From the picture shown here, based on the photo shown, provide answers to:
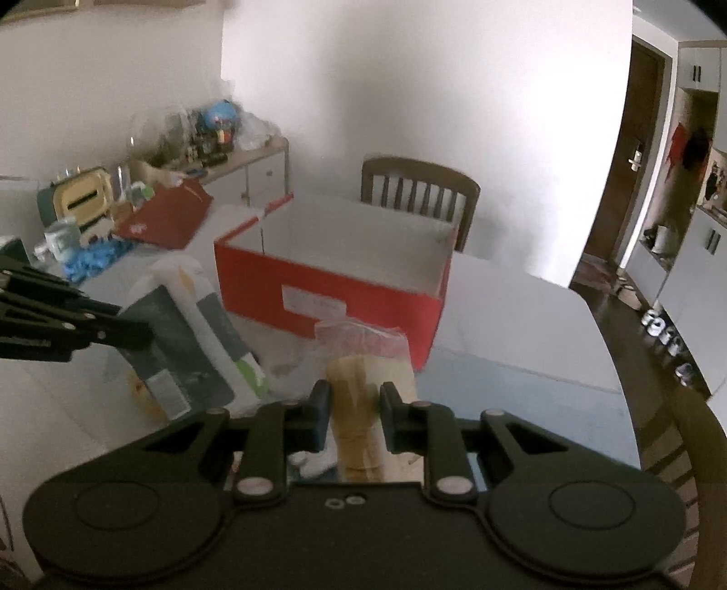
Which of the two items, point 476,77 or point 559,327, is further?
point 476,77

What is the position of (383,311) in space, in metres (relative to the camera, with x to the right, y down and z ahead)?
(0.028, 0.001, 0.352)

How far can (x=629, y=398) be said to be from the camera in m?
1.34

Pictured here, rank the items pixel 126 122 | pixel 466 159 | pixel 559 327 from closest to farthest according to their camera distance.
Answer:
pixel 559 327, pixel 126 122, pixel 466 159

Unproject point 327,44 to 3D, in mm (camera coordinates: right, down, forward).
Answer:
(-111, -1002, 982)

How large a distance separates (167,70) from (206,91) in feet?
0.84

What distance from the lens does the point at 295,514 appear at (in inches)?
1.95

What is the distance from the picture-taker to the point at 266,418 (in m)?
0.09

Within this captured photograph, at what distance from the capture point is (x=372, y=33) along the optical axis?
92.0 centimetres

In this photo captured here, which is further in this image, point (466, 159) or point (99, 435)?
point (466, 159)

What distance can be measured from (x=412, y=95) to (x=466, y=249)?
654 millimetres

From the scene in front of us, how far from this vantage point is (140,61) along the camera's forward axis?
706 millimetres

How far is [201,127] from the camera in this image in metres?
1.09

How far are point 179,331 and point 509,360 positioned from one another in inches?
15.28

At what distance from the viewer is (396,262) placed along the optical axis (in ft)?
1.80

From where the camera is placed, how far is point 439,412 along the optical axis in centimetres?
9.2

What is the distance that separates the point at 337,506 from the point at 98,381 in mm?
417

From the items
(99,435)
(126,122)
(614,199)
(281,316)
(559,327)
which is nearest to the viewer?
(99,435)

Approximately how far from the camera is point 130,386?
0.918 ft

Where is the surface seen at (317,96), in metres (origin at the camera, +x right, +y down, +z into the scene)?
(-0.154, -0.834, 1.127)

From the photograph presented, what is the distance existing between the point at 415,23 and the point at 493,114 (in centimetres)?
43.9

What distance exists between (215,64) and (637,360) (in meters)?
2.77

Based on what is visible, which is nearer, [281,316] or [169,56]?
[281,316]
